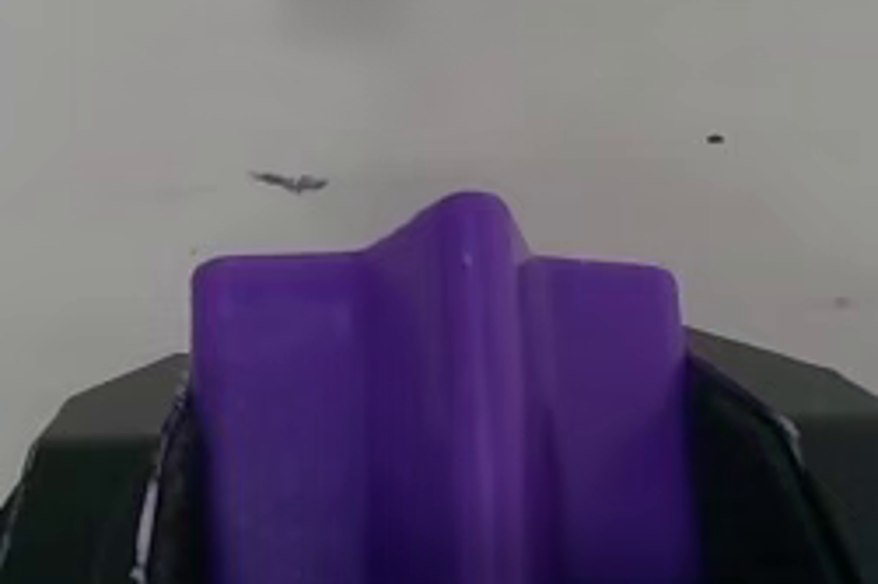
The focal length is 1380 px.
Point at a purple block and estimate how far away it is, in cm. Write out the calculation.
Location: (452, 515)
Edges: (206, 474), (684, 440)
Apparent span = √((684 - 206)² + (474 - 440)²) = 479 px
Physical span ≈ 2.9 cm
Depth = focal length × physical span / apparent span = 1380 × 2.9 / 479 = 8.4 cm
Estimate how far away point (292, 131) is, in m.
0.117
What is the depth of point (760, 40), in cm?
12.1
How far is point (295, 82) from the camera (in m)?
0.119
